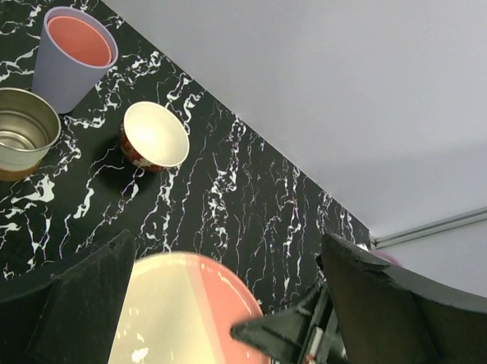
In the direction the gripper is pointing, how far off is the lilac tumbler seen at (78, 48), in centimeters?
About 35.0 centimeters along the axis.

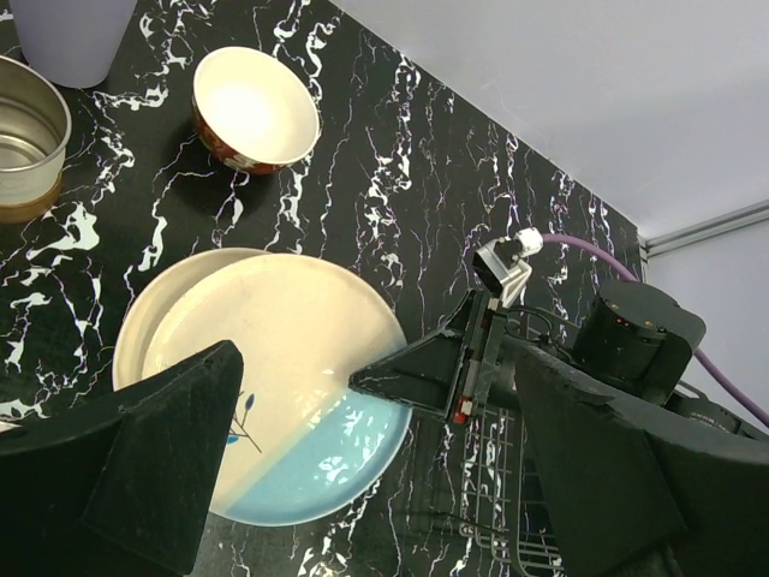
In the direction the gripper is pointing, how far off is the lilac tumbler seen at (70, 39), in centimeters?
About 27.2 centimeters along the axis.

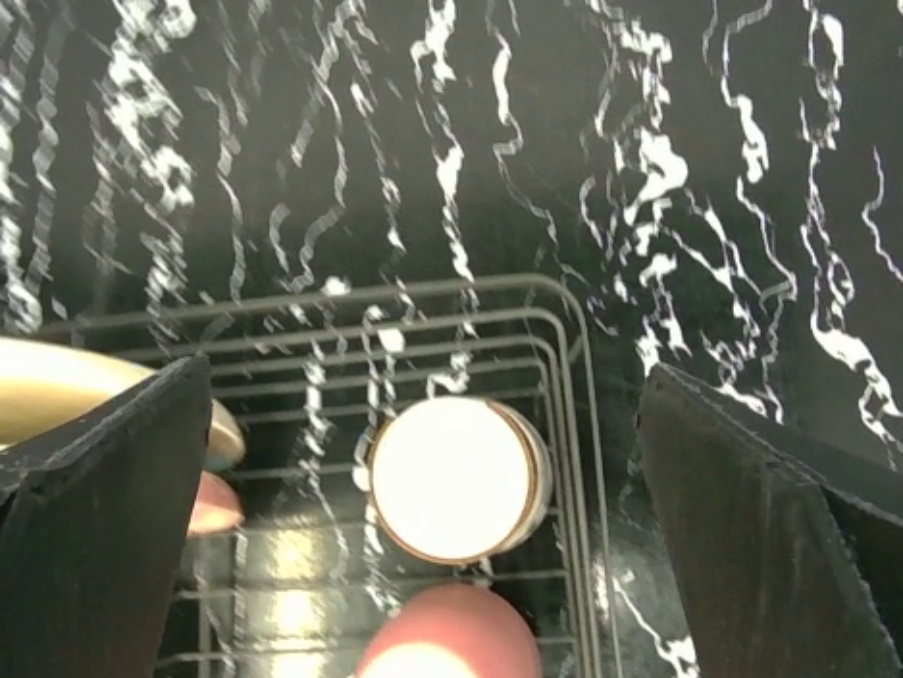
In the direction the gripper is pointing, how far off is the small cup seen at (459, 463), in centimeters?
About 6.1 centimeters along the axis.

